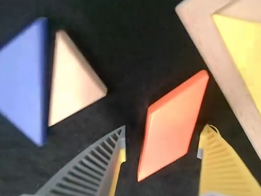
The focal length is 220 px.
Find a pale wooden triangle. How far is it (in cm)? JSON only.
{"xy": [73, 85], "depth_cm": 9.7}
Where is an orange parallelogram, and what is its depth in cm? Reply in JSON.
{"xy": [171, 124], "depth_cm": 11.0}
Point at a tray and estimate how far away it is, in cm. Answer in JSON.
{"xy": [222, 68], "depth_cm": 9.9}
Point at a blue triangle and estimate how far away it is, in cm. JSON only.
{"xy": [18, 78], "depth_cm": 9.5}
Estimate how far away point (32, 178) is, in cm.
13.4
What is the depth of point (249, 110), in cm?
11.1
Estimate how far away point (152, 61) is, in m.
0.101
